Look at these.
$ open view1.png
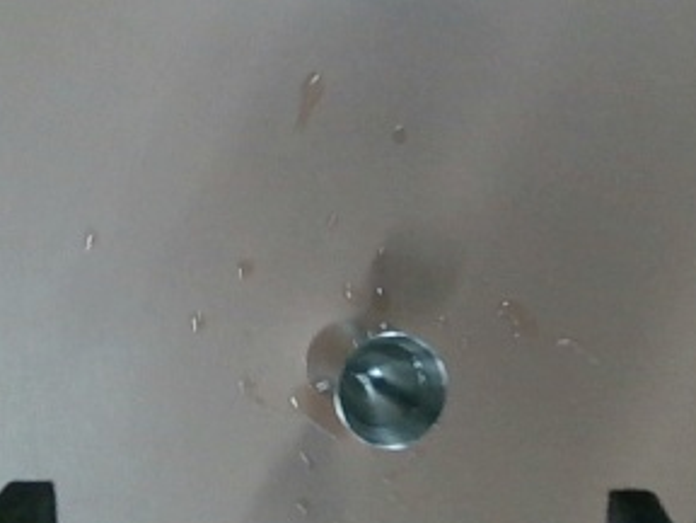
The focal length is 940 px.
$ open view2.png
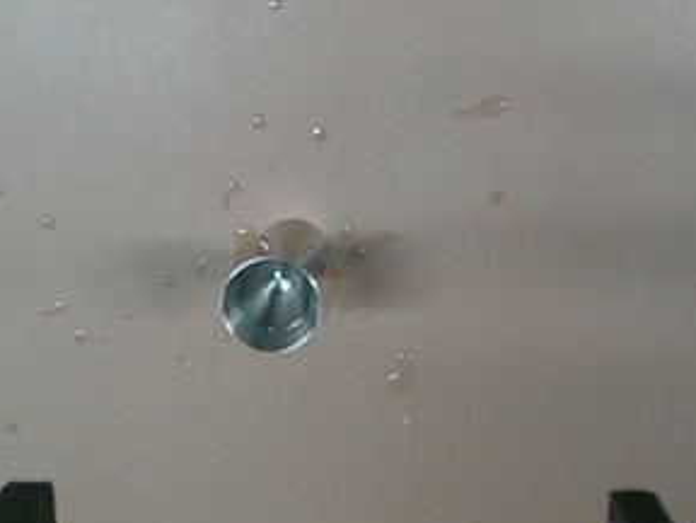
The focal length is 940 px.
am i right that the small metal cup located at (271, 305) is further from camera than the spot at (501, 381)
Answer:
no
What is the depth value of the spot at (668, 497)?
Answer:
602 mm
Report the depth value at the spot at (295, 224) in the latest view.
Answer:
566 mm
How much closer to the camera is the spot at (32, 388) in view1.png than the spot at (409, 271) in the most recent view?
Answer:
88 mm
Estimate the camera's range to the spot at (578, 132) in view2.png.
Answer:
547 mm
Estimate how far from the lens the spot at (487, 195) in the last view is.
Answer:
558 mm
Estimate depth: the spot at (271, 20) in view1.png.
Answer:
503 mm
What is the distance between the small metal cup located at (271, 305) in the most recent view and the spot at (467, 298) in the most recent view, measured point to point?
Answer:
153 mm
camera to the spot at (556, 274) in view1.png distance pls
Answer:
535 mm
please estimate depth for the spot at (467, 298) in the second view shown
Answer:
574 mm
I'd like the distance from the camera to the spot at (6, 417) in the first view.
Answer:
481 mm
